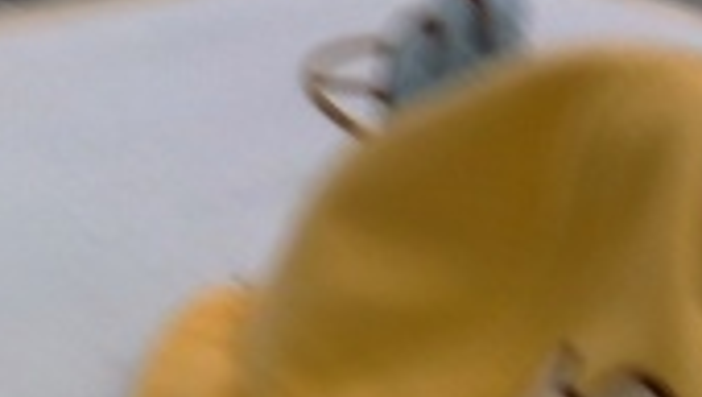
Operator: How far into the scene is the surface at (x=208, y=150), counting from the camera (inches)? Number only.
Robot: 15.5
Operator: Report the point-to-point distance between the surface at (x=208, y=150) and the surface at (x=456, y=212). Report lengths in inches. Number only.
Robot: 7.7
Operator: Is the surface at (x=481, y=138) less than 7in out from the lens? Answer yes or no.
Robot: No.
